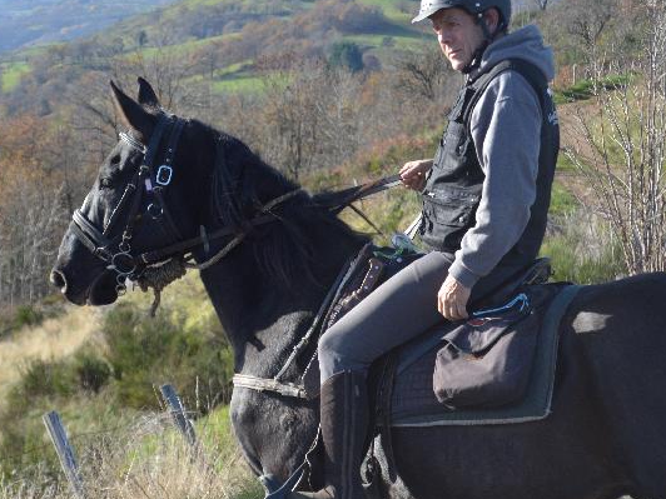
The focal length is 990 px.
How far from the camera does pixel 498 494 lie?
12.1 ft

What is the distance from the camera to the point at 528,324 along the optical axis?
3.69 metres

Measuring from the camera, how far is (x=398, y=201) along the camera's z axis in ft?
64.4

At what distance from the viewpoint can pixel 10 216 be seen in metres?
47.0

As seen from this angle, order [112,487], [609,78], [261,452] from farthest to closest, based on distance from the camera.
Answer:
[609,78] > [112,487] > [261,452]

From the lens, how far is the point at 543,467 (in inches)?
143

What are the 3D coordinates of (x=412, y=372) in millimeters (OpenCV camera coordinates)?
(301, 469, 3864)

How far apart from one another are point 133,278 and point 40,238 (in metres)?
41.0

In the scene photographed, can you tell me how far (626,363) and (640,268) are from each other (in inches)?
271

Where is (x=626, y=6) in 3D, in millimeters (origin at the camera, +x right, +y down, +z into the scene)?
(8410, -6997, 29255)

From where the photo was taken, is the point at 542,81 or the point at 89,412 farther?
the point at 89,412

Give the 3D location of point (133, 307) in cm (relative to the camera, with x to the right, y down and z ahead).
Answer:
(-422, 122, 2077)

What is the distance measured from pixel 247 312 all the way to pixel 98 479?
421 centimetres

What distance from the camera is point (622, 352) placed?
139 inches

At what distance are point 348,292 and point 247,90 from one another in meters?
63.1

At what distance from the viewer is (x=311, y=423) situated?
406cm

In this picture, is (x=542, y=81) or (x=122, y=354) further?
(x=122, y=354)

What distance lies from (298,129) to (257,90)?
18838mm

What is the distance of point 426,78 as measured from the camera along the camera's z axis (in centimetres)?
4335

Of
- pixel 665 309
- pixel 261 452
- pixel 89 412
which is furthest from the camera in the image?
pixel 89 412

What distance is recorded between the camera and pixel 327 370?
3.86m

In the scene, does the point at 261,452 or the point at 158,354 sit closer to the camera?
the point at 261,452

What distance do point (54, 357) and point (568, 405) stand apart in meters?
18.7
